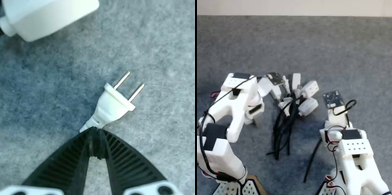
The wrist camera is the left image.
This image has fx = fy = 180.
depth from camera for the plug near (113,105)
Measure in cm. It's 12 cm away.
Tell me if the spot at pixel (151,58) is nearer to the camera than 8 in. yes
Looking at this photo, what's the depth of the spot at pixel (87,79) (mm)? 131 mm from the camera.
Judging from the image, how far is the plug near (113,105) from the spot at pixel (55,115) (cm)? ~4 cm
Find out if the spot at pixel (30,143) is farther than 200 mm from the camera no
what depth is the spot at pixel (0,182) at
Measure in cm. Depth: 14 cm.
